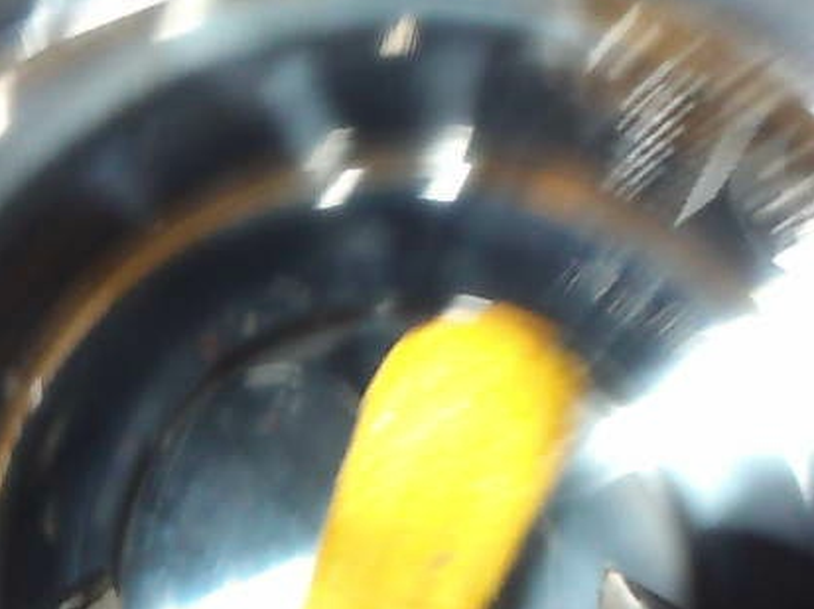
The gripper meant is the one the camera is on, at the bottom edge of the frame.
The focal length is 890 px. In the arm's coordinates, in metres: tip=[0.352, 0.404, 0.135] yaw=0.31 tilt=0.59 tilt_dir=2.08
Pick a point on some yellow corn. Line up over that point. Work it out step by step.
Yellow corn: pixel (412, 544)
Where the gripper would land: (373, 594)
Offset right in the picture ≈ 0.007 m
Offset up in the picture ≈ 0.008 m
Picture right, in the arm's axes = (cos(yaw), sin(yaw)) = (cos(0.31), sin(0.31)) = (0.952, 0.305)
Picture up, in the arm's axes = (-sin(yaw), cos(yaw)) = (-0.305, 0.952)
Move = offset right * picture right + offset up * picture up = 0.007 * (0.952, 0.305) + 0.008 * (-0.305, 0.952) = (0.004, 0.010) m
New position = tip + move = (0.352, 0.404) + (0.004, 0.010) = (0.356, 0.414) m
Distance to move = sqrt(0.004^2 + 0.010^2) = 0.011 m
Lined up to begin with (within 0.02 m)? 0.011 < 0.02, so yes
